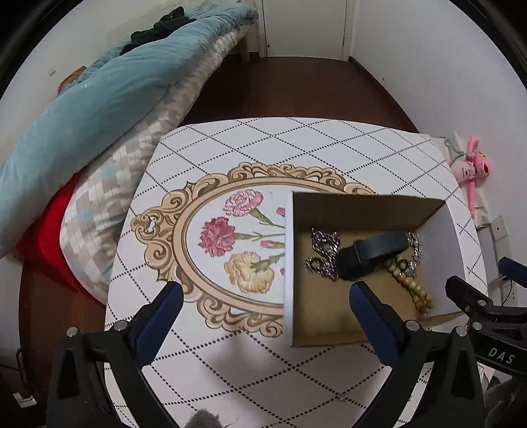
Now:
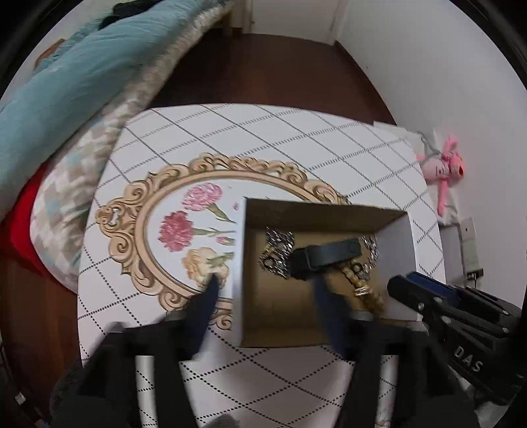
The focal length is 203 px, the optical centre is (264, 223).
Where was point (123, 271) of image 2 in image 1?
[158, 277]
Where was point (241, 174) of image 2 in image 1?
[281, 180]
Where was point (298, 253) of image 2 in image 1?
[344, 252]
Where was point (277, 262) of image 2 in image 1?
[324, 263]
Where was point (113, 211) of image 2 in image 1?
[150, 219]
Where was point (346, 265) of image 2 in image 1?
[392, 263]
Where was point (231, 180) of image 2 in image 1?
[271, 186]
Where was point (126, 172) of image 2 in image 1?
[164, 182]
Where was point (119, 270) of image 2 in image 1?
[155, 277]
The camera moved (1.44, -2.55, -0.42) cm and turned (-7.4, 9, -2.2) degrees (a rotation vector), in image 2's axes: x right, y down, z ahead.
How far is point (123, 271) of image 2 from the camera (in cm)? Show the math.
In image 1: (158, 277)
Lens distortion: too large to triangulate
Depth by eye ≈ 19.8 cm
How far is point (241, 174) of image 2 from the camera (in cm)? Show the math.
In image 1: (281, 180)
Lens distortion: small
With the camera's turn undone = (281, 180) rotated by (7.4, -9, 2.2) degrees = (251, 152)
Disparity in y = 152 − 174 = -22 px
Pixels from centre = 152 − 223 = -71 px
Depth = (focal length × move down − pixels from centre × move ahead) / disparity = (203 × (-2.55) − (-71) × (-0.42)) / (-22) = (-517.65 − 29.82) / (-22) = -547.47 / (-22) = 24.9 cm
